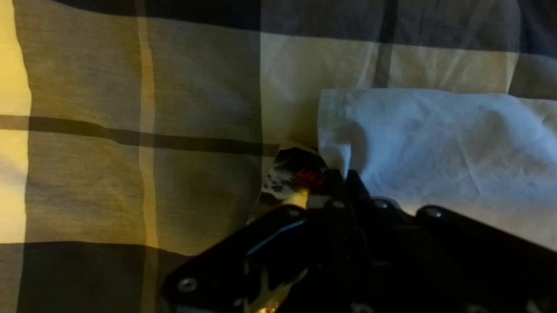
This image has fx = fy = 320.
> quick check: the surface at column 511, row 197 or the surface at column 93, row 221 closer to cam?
Going with the surface at column 511, row 197.
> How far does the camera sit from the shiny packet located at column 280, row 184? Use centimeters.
Looks like 19.7 cm.
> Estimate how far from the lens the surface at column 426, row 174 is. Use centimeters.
The depth is 17.9 cm.
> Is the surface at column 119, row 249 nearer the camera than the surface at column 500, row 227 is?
No.
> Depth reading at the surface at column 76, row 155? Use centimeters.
Around 21.0 cm.
